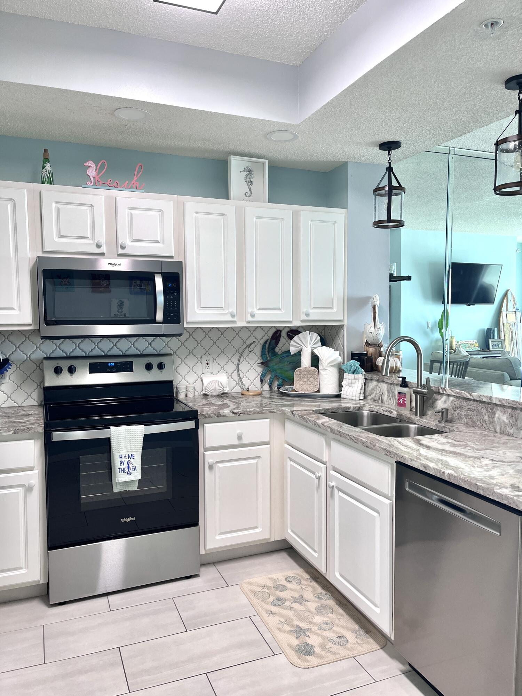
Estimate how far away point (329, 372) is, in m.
3.461
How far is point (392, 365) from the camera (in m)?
3.210
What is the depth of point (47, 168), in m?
2.859
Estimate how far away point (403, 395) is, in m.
2.917
